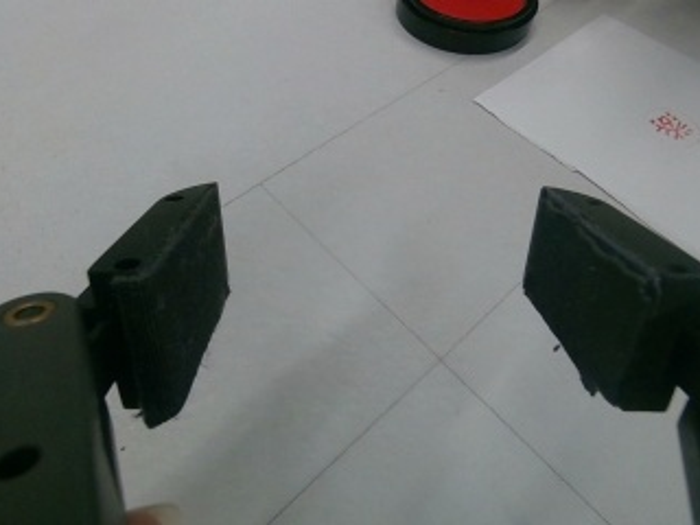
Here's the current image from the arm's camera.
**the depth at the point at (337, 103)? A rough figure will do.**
8in

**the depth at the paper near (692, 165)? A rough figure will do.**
8in

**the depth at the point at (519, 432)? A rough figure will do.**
5in

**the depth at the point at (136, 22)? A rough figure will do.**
9in

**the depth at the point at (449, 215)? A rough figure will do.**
7in

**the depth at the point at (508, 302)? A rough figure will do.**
6in

